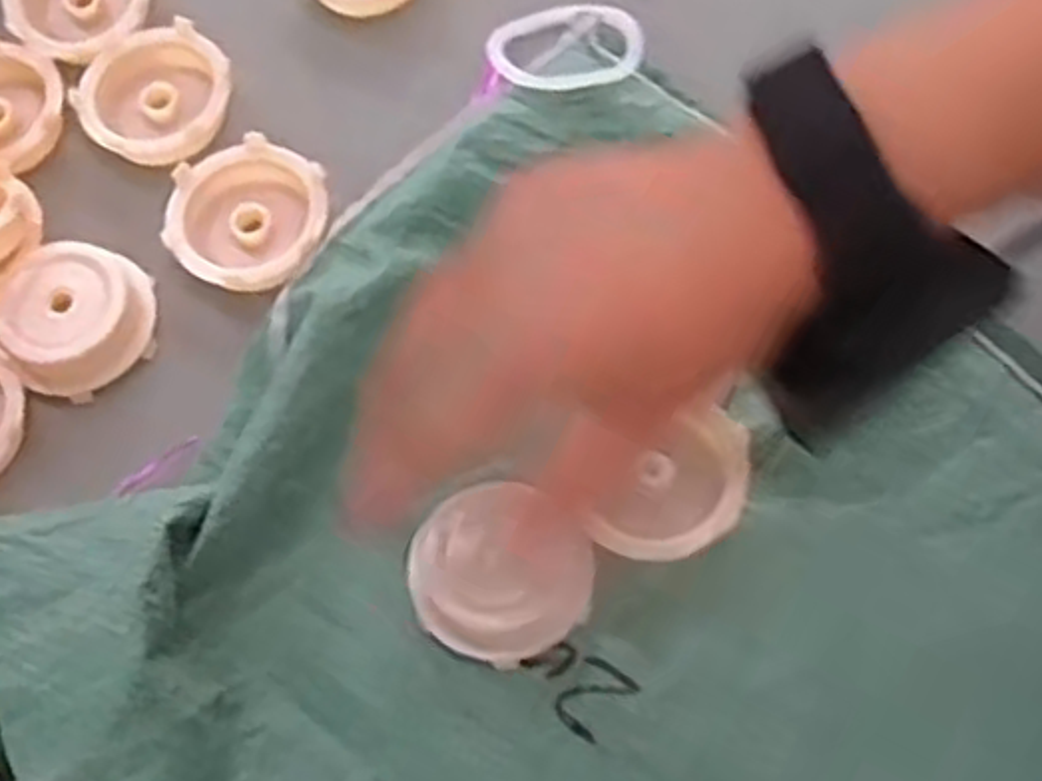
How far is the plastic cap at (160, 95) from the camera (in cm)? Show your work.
Edge pixels: (70, 95), (231, 95)
Physical size ≈ 6.2 cm
Size in the image = 231 - 70 = 161 px
Focal length ≈ 1180 px
Distance = focal length * physical size / size in the image = 1180 * 6.2 / 161 = 45.4 cm
